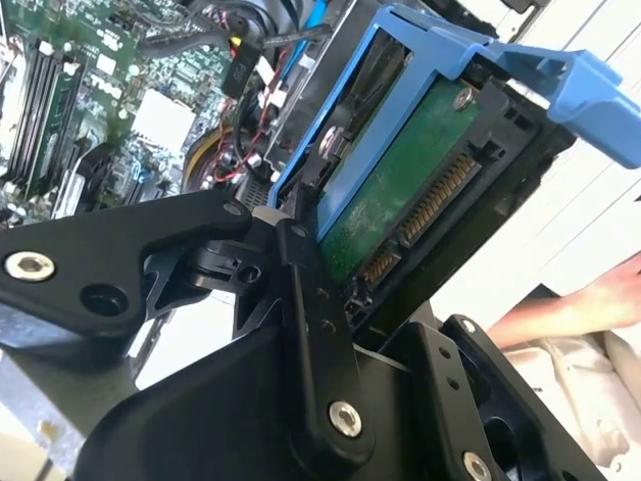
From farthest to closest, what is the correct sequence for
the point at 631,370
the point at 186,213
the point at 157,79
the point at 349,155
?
the point at 631,370
the point at 157,79
the point at 349,155
the point at 186,213

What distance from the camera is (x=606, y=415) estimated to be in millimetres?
674

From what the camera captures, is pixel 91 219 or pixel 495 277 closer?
pixel 91 219

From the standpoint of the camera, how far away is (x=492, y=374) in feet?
0.34

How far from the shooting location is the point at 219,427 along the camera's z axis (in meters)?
0.06

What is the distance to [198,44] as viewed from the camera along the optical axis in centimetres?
17.0

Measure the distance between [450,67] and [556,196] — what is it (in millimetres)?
383

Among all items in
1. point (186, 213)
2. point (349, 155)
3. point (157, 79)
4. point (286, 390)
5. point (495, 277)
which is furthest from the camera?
point (495, 277)

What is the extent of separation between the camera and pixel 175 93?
1.146ft

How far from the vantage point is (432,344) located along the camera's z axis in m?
0.10

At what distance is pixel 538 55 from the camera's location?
0.08m

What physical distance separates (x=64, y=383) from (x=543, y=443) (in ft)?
0.31

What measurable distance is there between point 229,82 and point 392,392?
0.436 ft

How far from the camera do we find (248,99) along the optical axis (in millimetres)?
307

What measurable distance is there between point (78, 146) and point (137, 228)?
13.92 inches

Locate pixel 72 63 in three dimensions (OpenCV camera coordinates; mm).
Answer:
(-205, -146, 328)

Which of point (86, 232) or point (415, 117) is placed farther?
point (415, 117)

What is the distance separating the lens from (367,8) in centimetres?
20.1

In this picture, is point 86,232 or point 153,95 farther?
point 153,95

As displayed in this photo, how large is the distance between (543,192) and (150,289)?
1.394 feet

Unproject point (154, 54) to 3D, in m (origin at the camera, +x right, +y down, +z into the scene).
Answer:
(-0.075, -0.085, 0.181)

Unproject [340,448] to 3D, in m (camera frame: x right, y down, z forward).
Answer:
(0.003, 0.031, 0.060)

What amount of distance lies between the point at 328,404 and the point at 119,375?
0.116 ft
